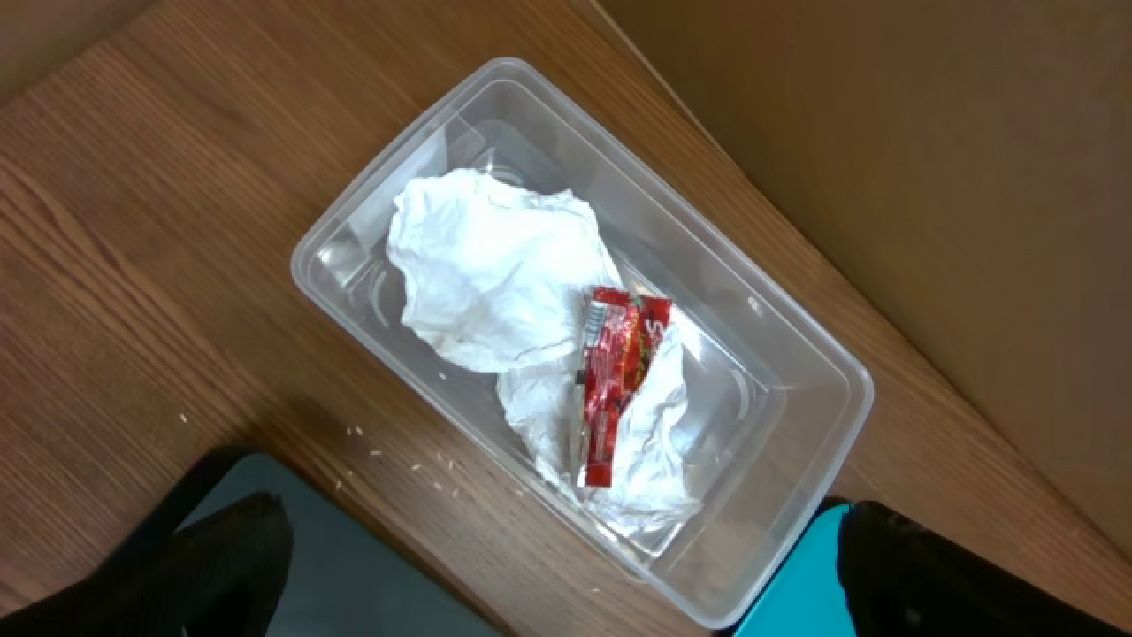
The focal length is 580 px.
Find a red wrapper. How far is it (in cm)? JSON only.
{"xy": [627, 319], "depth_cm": 40.1}
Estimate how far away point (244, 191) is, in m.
0.40
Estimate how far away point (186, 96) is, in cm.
39.9
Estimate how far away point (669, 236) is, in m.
0.39
